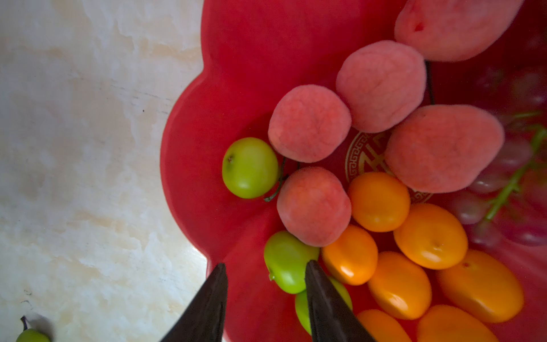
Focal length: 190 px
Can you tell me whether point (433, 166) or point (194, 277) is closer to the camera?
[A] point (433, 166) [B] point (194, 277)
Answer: [A]
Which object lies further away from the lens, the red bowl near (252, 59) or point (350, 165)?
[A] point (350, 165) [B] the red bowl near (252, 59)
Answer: [A]
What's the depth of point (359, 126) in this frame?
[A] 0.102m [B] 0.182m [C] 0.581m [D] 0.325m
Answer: [A]
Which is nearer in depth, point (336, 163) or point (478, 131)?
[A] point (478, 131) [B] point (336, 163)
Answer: [A]
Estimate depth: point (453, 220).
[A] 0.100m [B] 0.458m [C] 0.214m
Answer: [A]
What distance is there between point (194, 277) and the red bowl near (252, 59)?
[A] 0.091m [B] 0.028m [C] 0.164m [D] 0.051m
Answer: [C]
